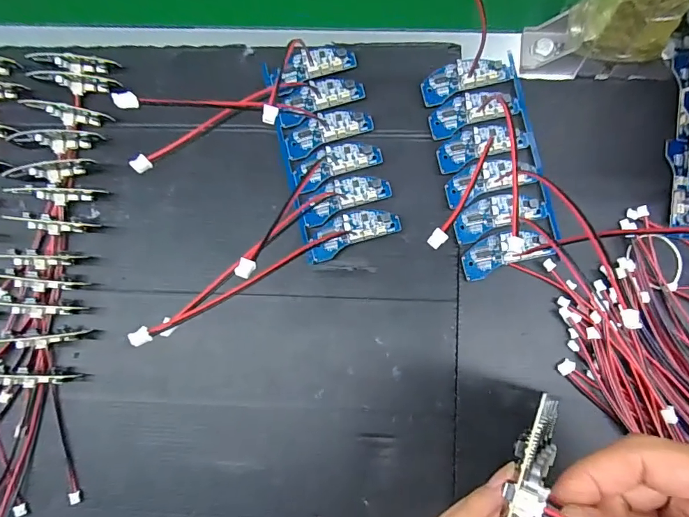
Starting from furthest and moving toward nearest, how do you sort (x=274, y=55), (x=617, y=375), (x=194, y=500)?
(x=274, y=55), (x=194, y=500), (x=617, y=375)

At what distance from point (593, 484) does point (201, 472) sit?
0.804 feet

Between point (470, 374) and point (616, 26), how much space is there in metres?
0.240

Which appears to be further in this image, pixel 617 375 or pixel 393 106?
pixel 393 106

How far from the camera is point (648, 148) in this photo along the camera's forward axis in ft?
1.021

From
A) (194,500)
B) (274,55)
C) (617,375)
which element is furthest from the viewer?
(274,55)

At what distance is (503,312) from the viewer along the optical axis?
284mm

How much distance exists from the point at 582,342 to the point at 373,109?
221 millimetres

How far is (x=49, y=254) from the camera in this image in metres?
0.334

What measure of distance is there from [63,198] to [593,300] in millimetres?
387

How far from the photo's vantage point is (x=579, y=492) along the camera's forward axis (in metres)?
0.151

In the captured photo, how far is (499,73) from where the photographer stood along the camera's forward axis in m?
0.304

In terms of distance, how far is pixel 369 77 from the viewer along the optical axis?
327mm

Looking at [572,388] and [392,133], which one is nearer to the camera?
[572,388]

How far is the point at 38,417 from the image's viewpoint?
31.6 centimetres

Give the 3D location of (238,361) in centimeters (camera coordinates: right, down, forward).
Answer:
(-7.3, 7.3, 30.2)

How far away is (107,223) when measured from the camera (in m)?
0.342

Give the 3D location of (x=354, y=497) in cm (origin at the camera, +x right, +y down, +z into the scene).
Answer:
(0.8, 16.0, 27.7)

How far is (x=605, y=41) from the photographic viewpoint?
0.269 meters

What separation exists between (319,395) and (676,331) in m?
0.244

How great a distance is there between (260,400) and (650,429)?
26.1cm

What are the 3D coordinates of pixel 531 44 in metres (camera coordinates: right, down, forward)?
(0.142, -0.161, 0.315)
